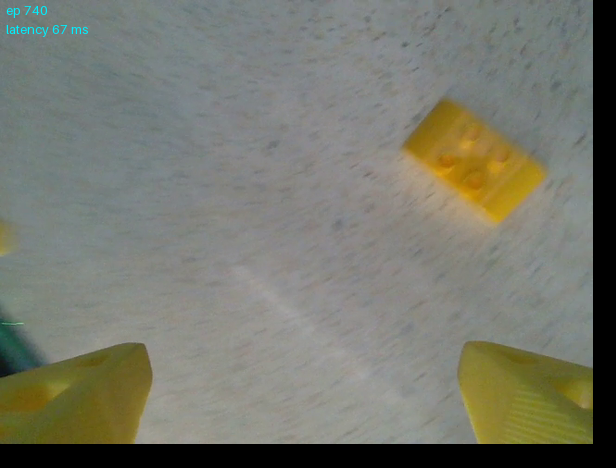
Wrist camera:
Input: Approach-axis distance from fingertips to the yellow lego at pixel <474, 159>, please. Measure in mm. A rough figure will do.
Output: About 98 mm.
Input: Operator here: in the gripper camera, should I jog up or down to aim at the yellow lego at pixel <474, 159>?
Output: Needs to go up.
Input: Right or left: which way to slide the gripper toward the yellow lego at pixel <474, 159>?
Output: Right, no doubt.
